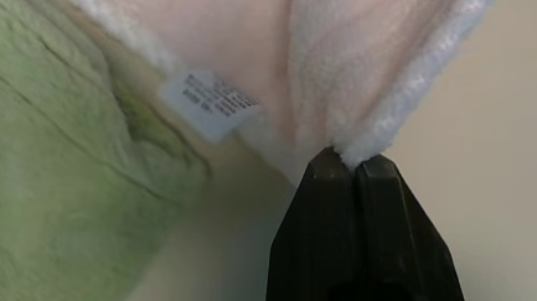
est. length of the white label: 1.1 inches
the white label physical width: 0.8 inches
